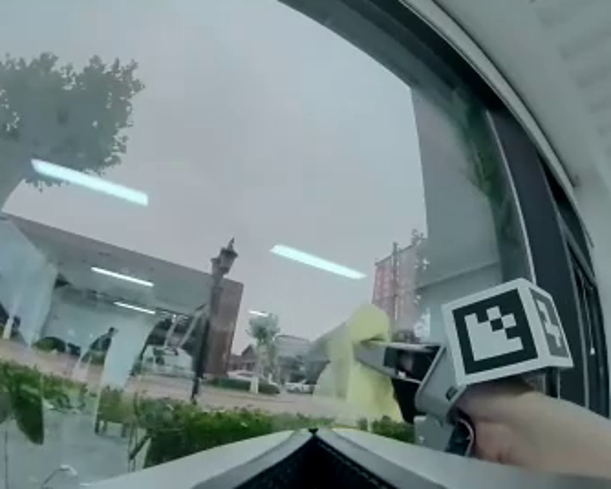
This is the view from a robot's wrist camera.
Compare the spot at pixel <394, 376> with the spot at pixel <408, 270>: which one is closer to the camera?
spot at pixel <394, 376>
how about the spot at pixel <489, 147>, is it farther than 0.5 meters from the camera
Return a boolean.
True
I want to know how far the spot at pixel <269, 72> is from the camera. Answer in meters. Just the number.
0.70
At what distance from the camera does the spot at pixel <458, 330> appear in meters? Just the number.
0.17
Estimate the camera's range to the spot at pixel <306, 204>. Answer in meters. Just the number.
0.64
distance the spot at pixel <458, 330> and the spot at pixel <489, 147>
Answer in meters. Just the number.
1.25
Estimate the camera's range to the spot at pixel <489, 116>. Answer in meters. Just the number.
1.15
